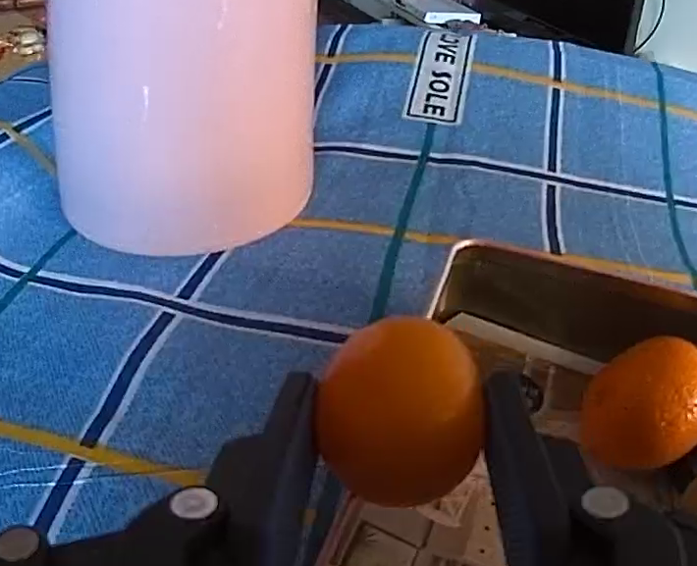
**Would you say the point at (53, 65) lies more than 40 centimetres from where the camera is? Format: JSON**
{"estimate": false}

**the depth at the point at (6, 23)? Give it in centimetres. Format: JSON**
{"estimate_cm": 189.9}

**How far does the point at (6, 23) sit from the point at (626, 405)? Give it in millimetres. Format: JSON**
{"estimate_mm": 2468}

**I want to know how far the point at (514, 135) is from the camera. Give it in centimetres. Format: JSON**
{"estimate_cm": 35.3}

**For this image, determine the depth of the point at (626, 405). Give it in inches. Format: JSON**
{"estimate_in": 6.4}

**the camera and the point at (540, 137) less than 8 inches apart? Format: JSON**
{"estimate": false}

